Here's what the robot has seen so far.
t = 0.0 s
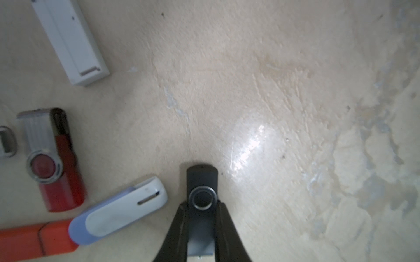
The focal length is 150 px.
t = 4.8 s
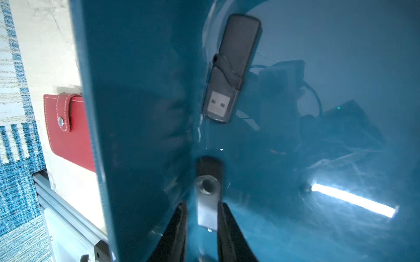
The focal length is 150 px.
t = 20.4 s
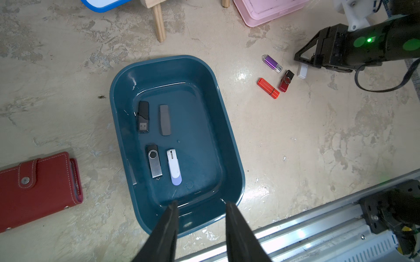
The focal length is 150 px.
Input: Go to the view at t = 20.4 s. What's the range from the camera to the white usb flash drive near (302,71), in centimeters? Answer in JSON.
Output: {"estimate_cm": 36.9}
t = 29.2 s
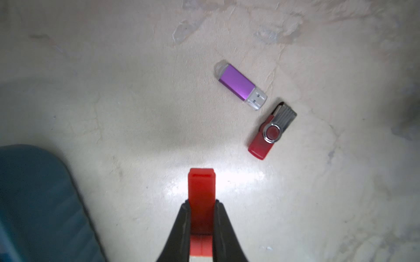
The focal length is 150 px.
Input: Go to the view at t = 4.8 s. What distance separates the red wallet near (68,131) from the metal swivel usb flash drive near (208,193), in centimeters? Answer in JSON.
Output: {"estimate_cm": 15.5}
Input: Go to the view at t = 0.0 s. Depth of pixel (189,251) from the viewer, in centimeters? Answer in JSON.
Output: {"estimate_cm": 8.1}
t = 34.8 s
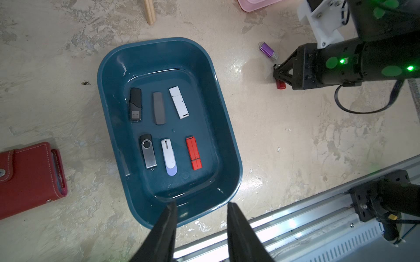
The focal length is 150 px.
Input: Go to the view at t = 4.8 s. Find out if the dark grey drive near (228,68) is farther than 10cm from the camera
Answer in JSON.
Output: {"estimate": false}
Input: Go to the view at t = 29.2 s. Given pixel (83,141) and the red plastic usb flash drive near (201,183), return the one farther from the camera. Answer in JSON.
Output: {"estimate": "pixel (83,141)"}
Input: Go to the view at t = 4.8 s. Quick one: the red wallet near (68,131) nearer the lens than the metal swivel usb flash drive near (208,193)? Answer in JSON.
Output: {"estimate": false}
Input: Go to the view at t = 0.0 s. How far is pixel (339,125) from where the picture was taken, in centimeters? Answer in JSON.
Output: {"estimate_cm": 9.2}
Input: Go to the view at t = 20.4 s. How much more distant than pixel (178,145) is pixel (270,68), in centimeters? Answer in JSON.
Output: {"estimate_cm": 7.5}
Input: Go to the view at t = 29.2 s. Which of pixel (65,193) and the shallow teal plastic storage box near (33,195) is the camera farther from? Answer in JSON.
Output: {"estimate": "pixel (65,193)"}
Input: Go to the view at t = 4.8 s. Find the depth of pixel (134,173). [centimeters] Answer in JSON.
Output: {"estimate_cm": 6.3}
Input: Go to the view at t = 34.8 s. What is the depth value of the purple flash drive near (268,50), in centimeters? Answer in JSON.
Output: {"estimate_cm": 33.3}
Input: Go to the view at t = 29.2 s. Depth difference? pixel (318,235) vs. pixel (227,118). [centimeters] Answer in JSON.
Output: {"estimate_cm": 2.2}
